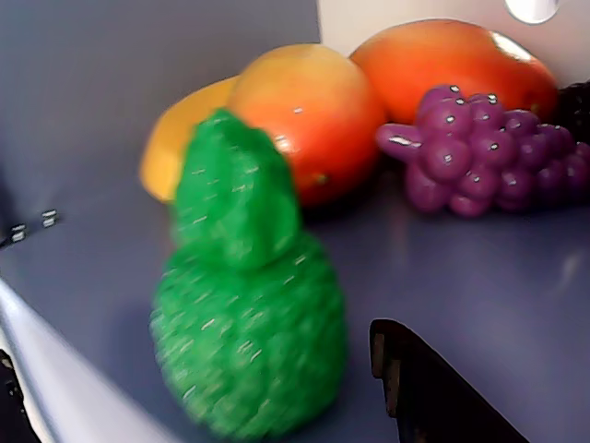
Query: Quick sanity check: pixel [308, 161] more than 10 centimetres out from the camera?
Result: yes
Query: Quick sanity check: pixel [269, 118] more than 32 centimetres out from the camera?
Result: no
Query: Quick sanity check: pixel [56, 198] more than 10 centimetres out from the camera?
Result: yes
Query: Quick sanity check: pixel [60, 127] more than 10 centimetres out from the camera?
Result: yes
Query: Quick sanity check: pixel [75, 191] more than 37 centimetres out from the camera?
Result: no
Query: Quick sanity check: pixel [497, 65] more than 11 centimetres out from the camera?
Result: yes
Query: What depth does the camera see pixel [474, 60] at? [cm] Number only.
Result: 24.6
Query: How far is pixel [269, 118] from pixel [75, 191]? [cm] Number only.
Result: 11.8
